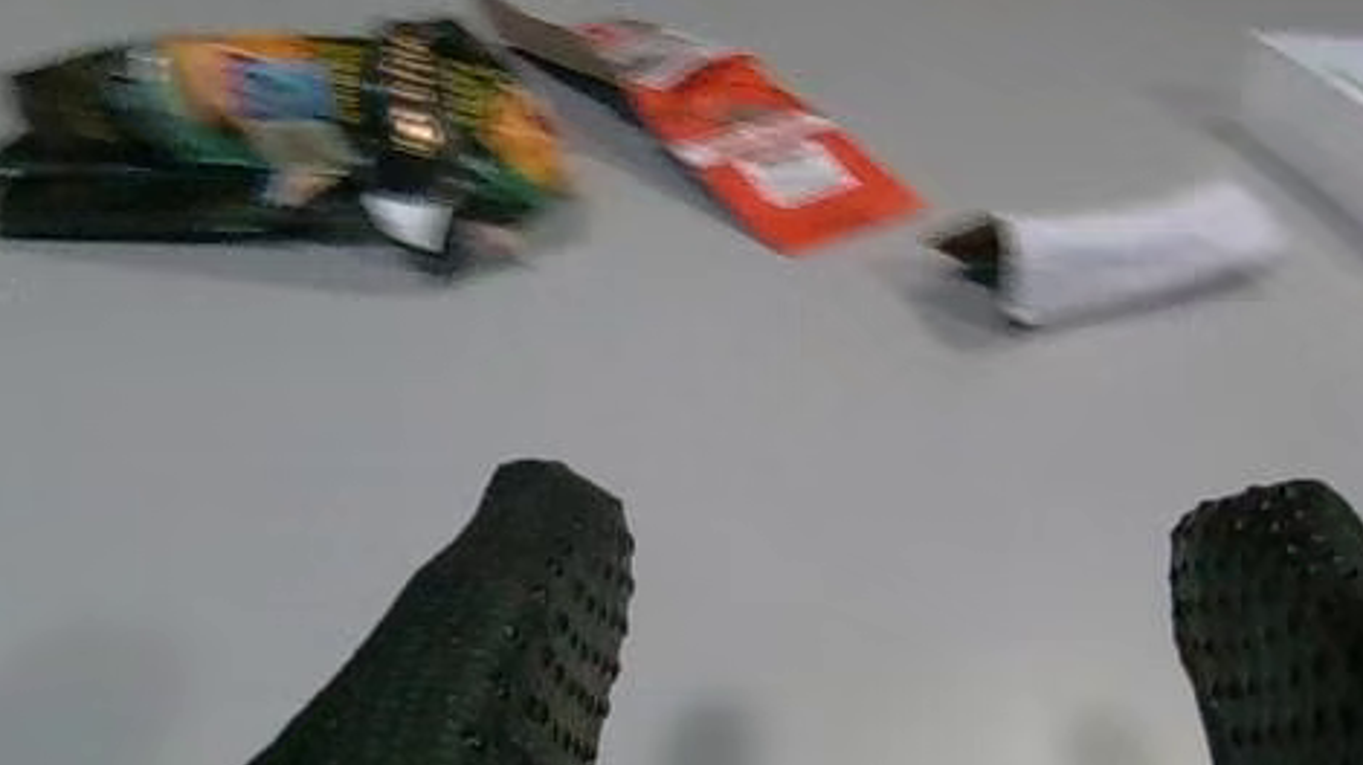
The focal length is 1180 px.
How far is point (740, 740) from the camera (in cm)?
17.2
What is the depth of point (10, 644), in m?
0.168
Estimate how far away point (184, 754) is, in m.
0.157
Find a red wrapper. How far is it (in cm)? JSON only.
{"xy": [749, 134], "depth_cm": 31.9}
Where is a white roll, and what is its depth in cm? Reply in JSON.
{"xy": [1115, 253], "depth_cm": 27.7}
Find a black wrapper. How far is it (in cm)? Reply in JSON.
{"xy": [274, 123], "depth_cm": 24.6}
